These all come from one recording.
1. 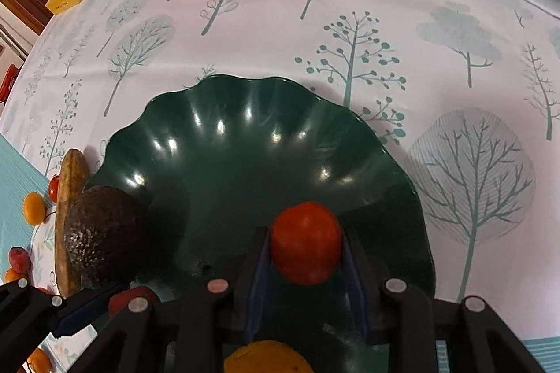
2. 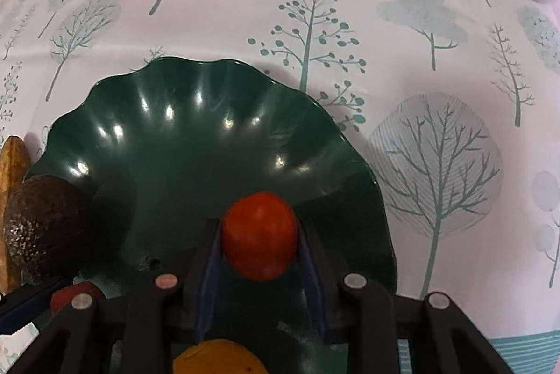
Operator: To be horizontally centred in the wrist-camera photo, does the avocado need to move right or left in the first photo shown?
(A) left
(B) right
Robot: B
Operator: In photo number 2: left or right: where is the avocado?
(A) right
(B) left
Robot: B
